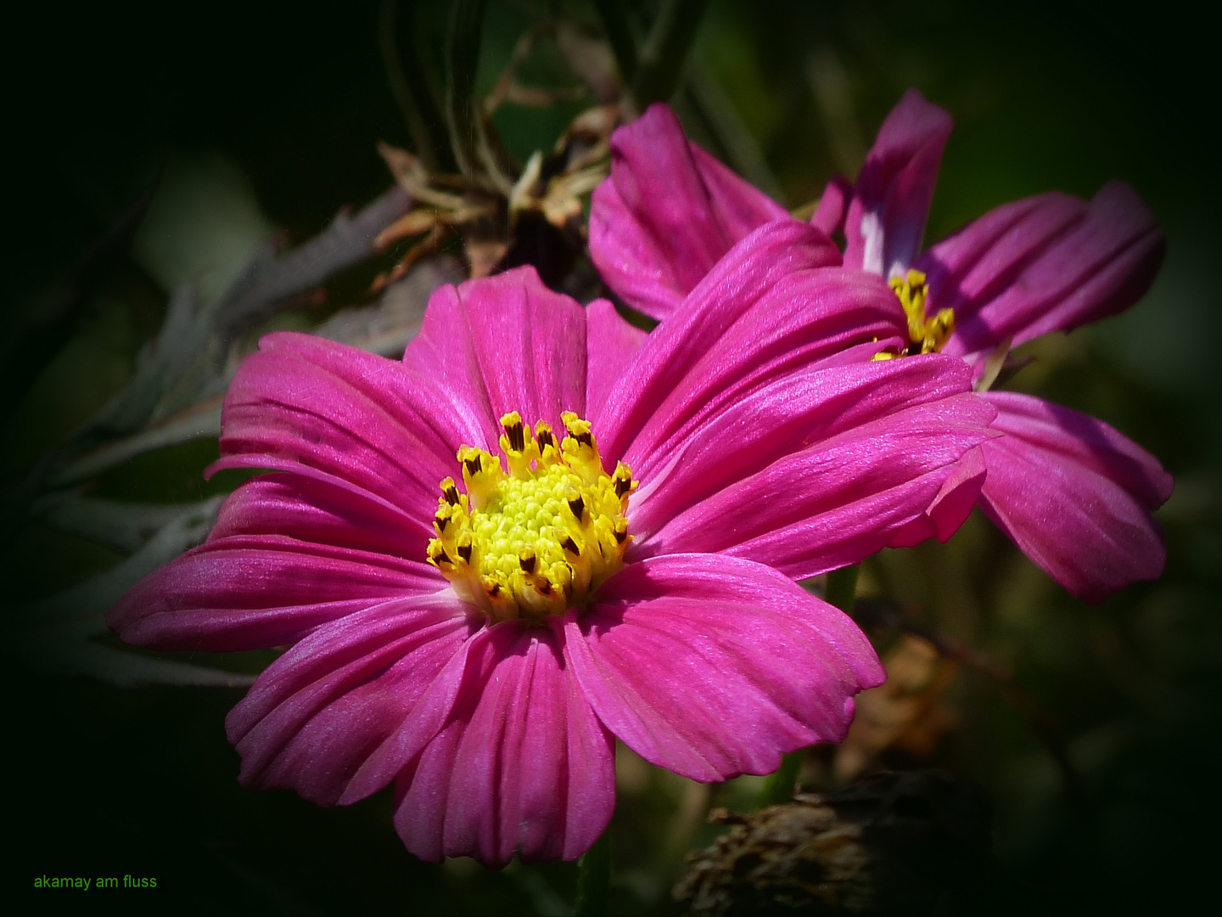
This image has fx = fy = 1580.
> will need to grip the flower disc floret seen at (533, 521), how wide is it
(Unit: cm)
1.6 cm
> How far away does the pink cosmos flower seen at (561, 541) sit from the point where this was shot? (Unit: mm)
128 mm
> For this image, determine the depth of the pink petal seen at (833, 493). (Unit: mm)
120 mm
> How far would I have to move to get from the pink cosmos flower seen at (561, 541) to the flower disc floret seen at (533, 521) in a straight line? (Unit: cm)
0.4 cm
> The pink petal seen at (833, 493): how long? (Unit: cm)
2.9 cm
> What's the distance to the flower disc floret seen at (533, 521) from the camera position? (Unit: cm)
13.1 cm
